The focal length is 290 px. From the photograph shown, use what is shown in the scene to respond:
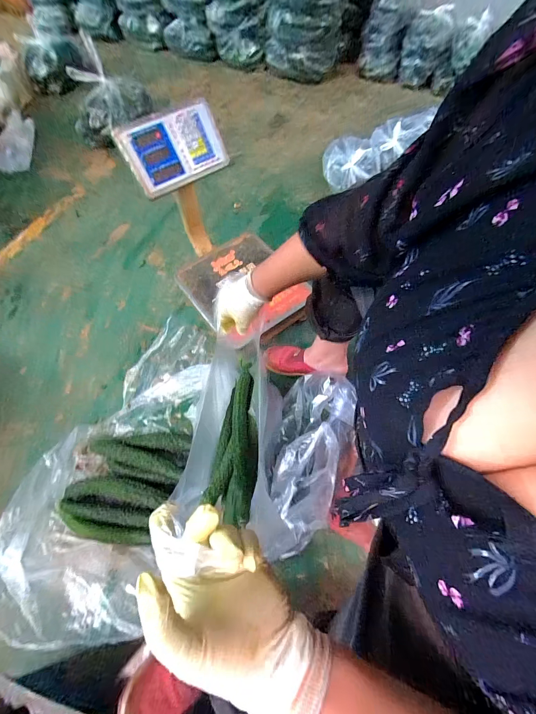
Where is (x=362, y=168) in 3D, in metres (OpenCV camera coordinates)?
(0.358, -0.712, 1.098)

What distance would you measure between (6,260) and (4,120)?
0.82 meters

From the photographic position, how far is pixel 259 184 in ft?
4.01

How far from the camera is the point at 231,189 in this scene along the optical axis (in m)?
1.19

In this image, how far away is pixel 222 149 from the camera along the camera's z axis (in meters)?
0.75

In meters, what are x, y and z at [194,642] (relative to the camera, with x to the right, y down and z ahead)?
(-0.048, 0.185, 0.189)

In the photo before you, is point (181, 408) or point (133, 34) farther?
point (133, 34)

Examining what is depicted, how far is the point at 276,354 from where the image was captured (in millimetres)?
803

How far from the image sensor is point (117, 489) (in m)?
0.64

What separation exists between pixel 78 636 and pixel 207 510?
1.484 ft

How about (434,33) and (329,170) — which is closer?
(329,170)

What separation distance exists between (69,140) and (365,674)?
195.2cm

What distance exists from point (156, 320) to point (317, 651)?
872mm

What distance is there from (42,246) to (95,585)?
1.09 metres

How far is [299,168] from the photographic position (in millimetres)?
1296

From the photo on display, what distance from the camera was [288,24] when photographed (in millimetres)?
1444

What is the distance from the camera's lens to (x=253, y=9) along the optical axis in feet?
5.30

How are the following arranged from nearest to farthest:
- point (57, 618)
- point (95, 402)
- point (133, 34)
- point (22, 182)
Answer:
point (57, 618) < point (95, 402) < point (22, 182) < point (133, 34)

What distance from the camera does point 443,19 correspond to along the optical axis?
4.943ft

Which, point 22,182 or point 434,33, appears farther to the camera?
point 434,33

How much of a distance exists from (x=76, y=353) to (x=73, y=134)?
46.69 inches

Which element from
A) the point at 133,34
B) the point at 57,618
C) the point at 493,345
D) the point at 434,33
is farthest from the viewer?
the point at 133,34

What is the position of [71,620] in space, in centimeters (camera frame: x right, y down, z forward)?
(-32.4, 43.6, 48.0)
